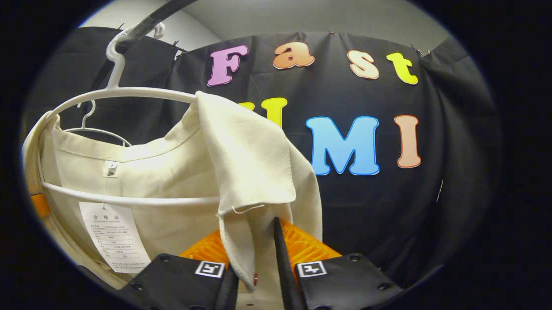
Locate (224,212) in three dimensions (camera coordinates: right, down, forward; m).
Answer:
(-0.032, 0.042, 0.092)

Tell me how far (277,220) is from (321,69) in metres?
0.865

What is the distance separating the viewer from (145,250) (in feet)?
0.285

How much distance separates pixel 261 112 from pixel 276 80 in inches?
8.63

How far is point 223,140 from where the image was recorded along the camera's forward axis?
100 millimetres

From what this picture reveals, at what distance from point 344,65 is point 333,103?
0.292m

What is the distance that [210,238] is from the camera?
9.3 centimetres

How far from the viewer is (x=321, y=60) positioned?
72.3cm

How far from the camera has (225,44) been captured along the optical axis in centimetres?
83.2

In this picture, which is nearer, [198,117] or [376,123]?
[198,117]

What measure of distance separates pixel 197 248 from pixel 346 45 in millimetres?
1151

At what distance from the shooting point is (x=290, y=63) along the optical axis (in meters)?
0.751

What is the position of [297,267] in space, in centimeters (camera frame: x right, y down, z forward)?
(1.3, 6.5, 6.3)

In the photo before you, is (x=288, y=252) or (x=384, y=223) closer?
(x=288, y=252)

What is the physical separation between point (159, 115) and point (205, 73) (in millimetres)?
437

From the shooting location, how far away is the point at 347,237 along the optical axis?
73.5cm

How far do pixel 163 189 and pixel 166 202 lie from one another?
0.044ft

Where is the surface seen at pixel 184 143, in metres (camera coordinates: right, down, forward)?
(-0.077, -0.011, 0.121)

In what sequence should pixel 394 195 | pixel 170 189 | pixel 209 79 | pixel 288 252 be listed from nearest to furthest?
pixel 288 252
pixel 170 189
pixel 394 195
pixel 209 79

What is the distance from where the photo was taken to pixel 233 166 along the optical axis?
0.313 ft

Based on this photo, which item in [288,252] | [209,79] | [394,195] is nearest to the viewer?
[288,252]

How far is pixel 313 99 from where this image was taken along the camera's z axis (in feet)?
2.399

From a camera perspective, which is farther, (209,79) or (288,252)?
(209,79)
